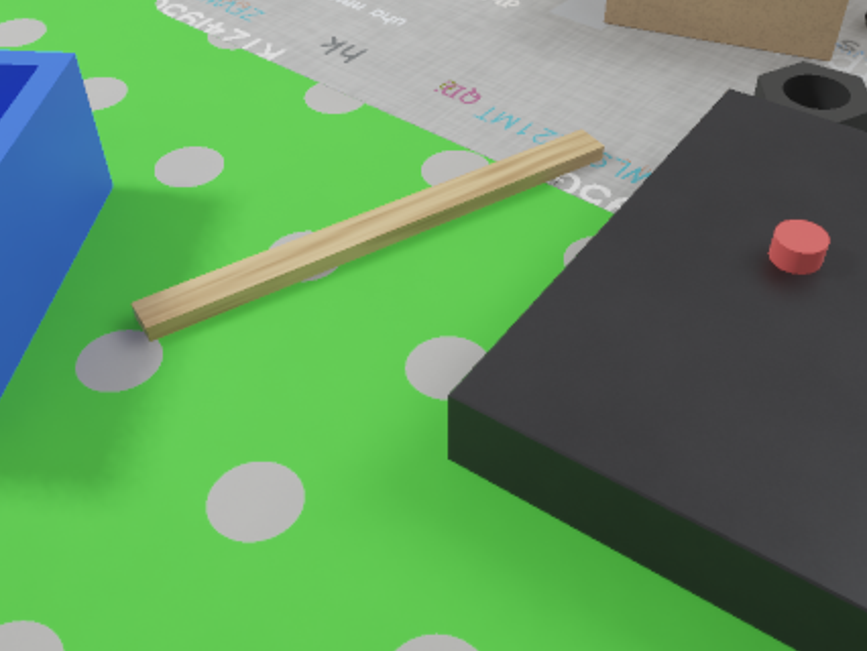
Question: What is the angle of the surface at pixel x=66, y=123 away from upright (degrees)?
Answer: 0°.

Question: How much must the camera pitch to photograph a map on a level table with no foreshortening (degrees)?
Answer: 45°.

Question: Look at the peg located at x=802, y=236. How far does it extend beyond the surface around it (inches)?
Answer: 0.3 inches.

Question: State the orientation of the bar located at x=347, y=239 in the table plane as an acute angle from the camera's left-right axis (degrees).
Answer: 32°.

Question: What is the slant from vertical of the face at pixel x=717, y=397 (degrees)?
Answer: 90°.

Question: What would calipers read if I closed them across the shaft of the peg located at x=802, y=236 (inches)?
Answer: 0.5 inches.

